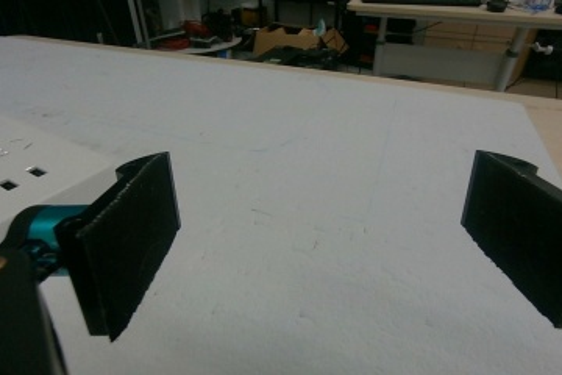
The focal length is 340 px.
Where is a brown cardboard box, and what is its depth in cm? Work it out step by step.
Location: (278, 35)
Endpoints: (256, 40), (340, 37)
Size in the image = sqrt((340 - 256)**2 + (40 - 37)**2) = 84 px
True size ~ 63.7 cm
Distance = focal length * true size / size in the image = 340 * 63.7 / 84 = 257.8 cm
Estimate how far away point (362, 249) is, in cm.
17.8
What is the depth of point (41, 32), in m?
1.65
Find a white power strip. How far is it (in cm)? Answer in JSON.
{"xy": [27, 169], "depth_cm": 18.1}
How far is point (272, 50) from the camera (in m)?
1.79
